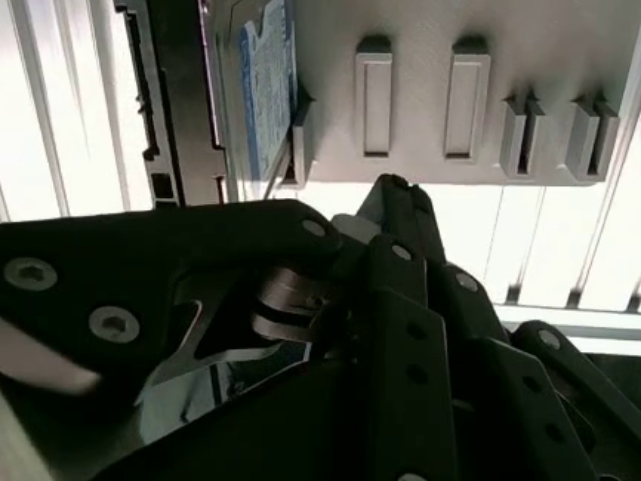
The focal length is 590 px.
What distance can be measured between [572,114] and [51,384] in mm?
291

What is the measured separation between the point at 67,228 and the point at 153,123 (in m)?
0.080

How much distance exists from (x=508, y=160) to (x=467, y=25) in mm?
69

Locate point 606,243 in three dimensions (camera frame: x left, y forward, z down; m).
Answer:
(-0.173, 0.344, 0.002)

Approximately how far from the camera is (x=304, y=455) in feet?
0.242

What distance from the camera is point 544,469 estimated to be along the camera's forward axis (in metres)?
0.073

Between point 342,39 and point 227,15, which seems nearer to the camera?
point 227,15

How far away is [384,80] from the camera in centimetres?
29.2

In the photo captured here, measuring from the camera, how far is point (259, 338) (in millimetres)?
114

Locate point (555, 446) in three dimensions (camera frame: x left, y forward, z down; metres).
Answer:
(-0.033, 0.078, 0.029)

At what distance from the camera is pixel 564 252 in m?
0.350

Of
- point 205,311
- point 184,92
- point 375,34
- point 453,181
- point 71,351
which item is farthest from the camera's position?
point 453,181

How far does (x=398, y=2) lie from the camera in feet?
0.916

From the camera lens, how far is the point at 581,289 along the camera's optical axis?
1.196 ft

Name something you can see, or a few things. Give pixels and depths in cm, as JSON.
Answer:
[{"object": "disk", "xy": [246, 80], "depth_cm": 19.0}]

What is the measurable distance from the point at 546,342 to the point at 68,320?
8.5 centimetres

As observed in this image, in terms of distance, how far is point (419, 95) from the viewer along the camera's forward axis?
301mm

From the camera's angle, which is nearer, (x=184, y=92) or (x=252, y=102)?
(x=184, y=92)
